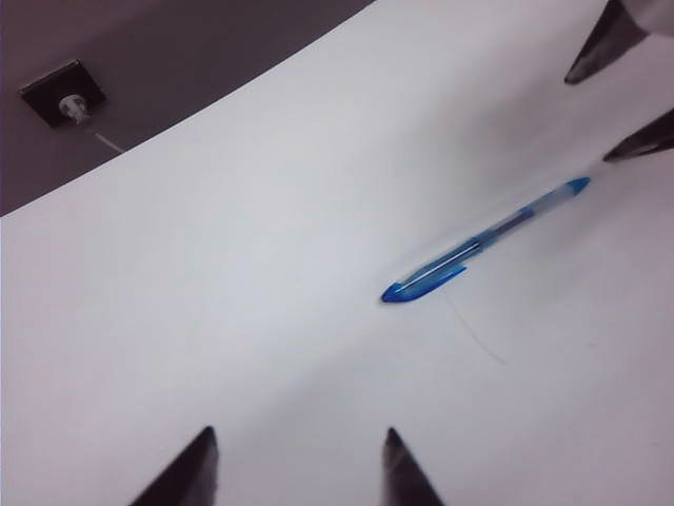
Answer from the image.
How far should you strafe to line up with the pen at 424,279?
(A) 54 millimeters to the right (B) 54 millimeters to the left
(A) 54 millimeters to the right
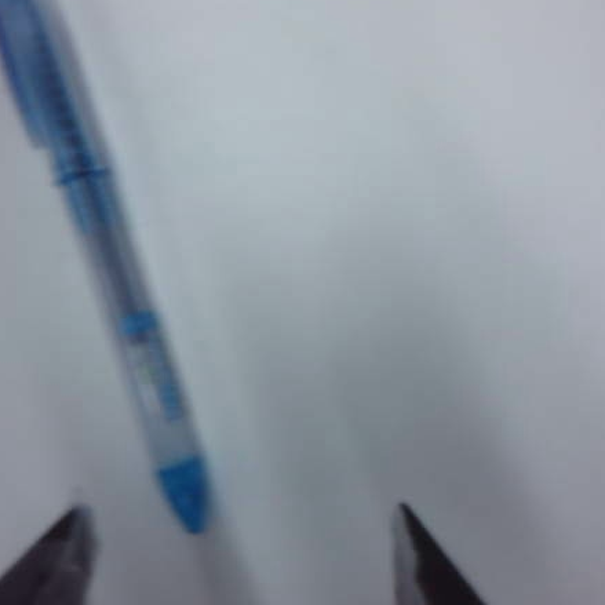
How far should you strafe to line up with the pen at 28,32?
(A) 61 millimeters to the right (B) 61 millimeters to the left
(B) 61 millimeters to the left
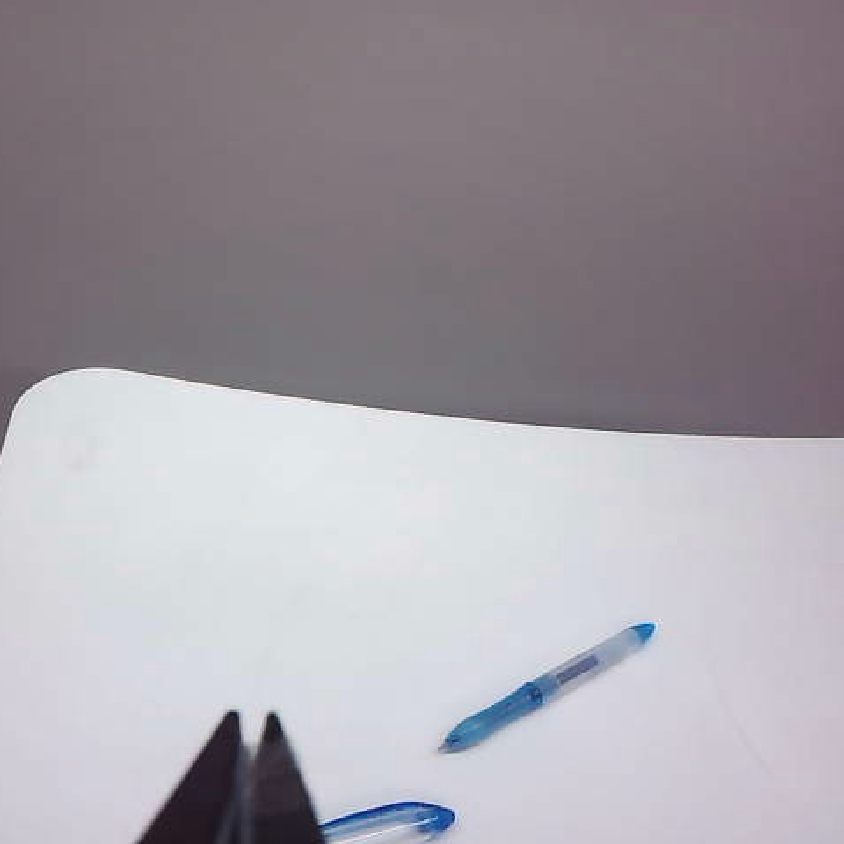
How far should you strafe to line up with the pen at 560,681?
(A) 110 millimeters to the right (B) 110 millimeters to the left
(A) 110 millimeters to the right
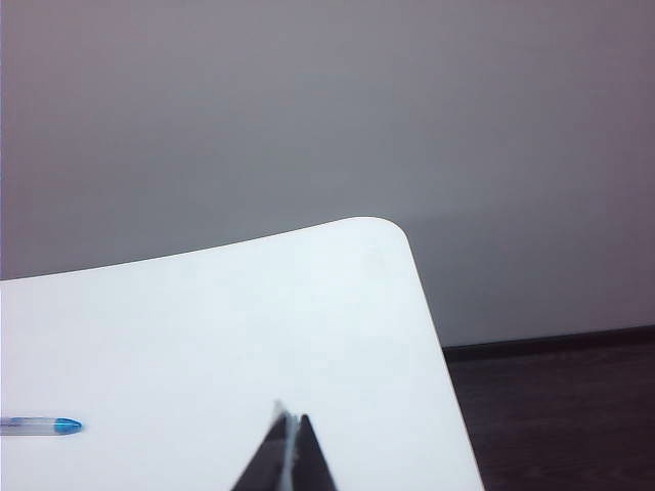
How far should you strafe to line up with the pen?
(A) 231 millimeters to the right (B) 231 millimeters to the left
(B) 231 millimeters to the left
